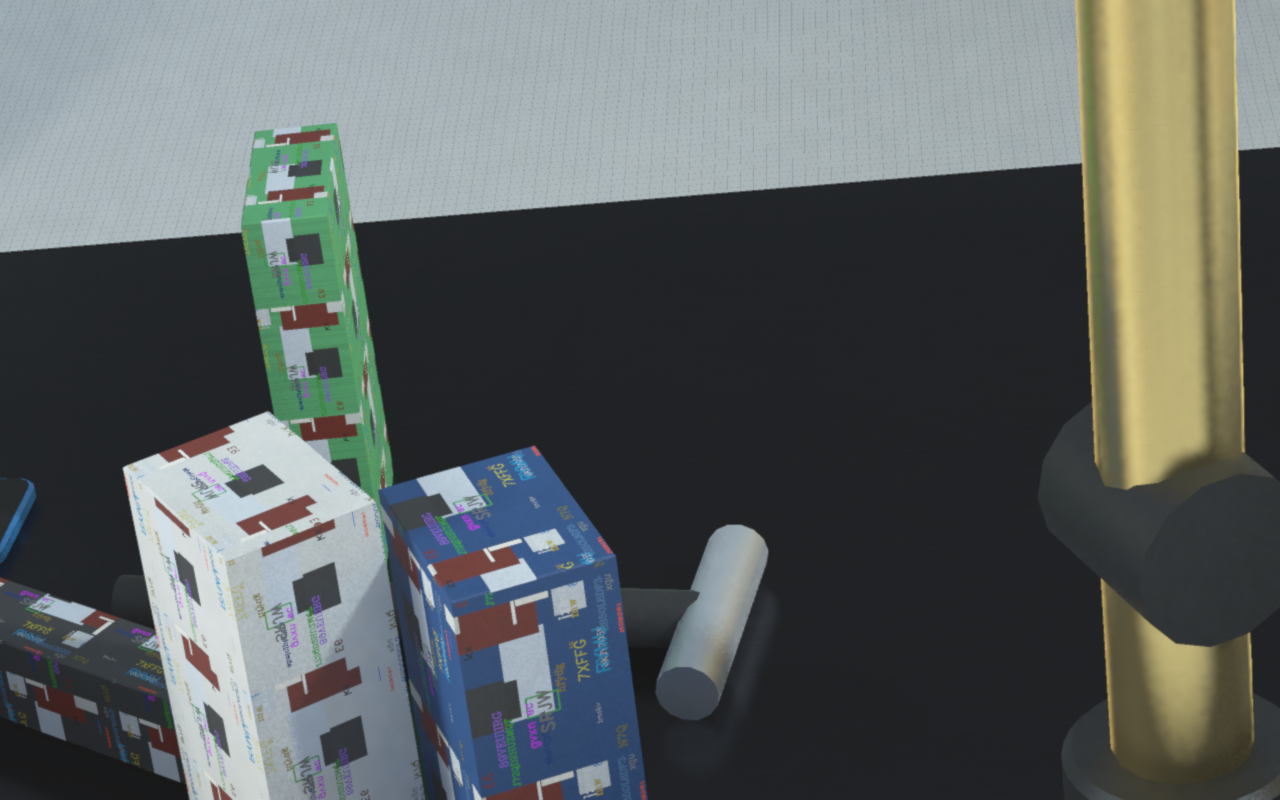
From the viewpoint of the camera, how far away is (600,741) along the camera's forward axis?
4.904ft

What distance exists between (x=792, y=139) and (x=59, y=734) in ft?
6.353

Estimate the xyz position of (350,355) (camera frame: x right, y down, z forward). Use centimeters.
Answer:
(-12.5, -1.9, 170.1)

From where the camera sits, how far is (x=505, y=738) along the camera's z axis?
1.479 metres

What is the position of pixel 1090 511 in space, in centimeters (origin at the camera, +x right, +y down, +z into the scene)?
(16.7, 4.1, 145.4)

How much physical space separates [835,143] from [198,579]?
2072 mm

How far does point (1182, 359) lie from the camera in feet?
4.612

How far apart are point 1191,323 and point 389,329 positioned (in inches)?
25.33

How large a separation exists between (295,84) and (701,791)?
223.6 cm

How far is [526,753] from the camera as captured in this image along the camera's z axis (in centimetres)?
148.5

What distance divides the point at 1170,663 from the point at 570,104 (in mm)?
2219

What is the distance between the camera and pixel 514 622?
4.780 ft

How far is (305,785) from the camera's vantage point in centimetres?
151.5

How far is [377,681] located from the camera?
4.969 ft

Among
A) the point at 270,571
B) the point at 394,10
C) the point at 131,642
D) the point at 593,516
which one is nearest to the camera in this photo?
the point at 270,571

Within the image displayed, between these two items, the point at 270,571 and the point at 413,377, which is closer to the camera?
the point at 270,571

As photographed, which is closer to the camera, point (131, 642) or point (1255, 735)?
point (1255, 735)

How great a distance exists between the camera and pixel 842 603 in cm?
169.6

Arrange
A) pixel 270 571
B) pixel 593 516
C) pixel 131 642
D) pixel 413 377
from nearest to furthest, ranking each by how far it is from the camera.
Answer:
1. pixel 270 571
2. pixel 131 642
3. pixel 593 516
4. pixel 413 377

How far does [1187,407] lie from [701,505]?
0.404 m

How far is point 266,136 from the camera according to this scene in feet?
5.709

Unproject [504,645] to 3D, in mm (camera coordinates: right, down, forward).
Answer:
(-50, 91, 1460)

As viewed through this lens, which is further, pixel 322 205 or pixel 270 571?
pixel 322 205
